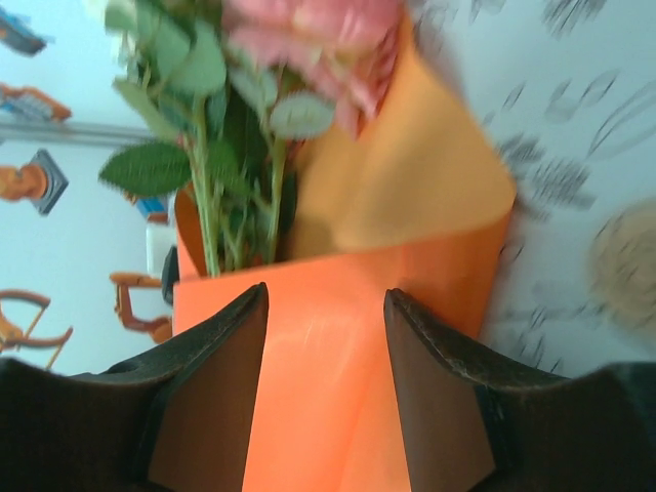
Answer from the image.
In the actual world, the spot at <308, 56> is how far from the spot at <211, 238>? Give it in centimetres. Number only.
Answer: 12.3
What is the direct line distance between the spot at <195, 353> and the spot at <226, 414>? Give it in centimetres. Number only.
Answer: 1.9
Is the distance from the camera to the spot at <452, 293> greater than the distance to the spot at <523, 23>? Write 1 for yes and 0 for no.
Answer: 1
Is the spot at <226, 414> less than 5 cm away from where the picture was taken? Write 1 for yes and 0 for no.
Answer: 0
Say the depth of the spot at <195, 353>. Give it in centimetres. Number only.
Answer: 8.5
Distance from camera to the spot at <308, 56> minus distance to the spot at <539, 99>: what is it? Give it in centimetres. Number only.
Answer: 3.1
Straight-line distance, the spot at <539, 99> to the spot at <452, 293>? Give it in centimetres. Number only.
Answer: 5.8
